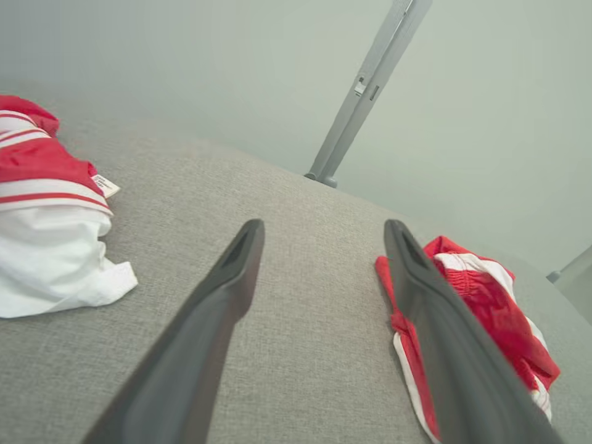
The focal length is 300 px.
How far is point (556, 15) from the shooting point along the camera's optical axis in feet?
1.67

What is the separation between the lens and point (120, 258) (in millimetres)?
221

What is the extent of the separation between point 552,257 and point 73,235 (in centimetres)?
118.0

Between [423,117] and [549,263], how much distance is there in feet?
2.23

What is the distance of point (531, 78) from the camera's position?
1.909 ft

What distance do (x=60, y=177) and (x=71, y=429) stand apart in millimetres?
139

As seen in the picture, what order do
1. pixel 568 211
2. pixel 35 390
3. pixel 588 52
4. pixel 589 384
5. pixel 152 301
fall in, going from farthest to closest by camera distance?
pixel 568 211 → pixel 588 52 → pixel 589 384 → pixel 152 301 → pixel 35 390

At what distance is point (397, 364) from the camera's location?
24.8 cm

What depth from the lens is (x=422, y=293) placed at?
0.08 m

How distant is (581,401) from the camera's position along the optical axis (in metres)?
0.31

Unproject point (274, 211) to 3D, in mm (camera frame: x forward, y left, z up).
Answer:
(335, 23, 12)

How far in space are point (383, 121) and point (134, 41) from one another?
53.4cm

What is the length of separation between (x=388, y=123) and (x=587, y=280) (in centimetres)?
208.8

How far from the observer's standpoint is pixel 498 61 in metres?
0.57

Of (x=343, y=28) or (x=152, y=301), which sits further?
(x=343, y=28)

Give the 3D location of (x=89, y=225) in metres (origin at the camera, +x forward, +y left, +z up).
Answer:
(0.185, 0.124, -0.002)

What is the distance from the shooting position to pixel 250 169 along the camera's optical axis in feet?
1.27

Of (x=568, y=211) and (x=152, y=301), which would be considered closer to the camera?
(x=152, y=301)

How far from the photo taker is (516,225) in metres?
0.82

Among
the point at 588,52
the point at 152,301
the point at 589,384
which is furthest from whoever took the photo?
the point at 588,52

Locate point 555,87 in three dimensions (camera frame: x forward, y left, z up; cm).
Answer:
(59.0, -56.5, 29.3)

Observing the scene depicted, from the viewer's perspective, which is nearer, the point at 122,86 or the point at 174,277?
the point at 174,277

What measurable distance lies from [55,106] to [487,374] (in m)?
0.43
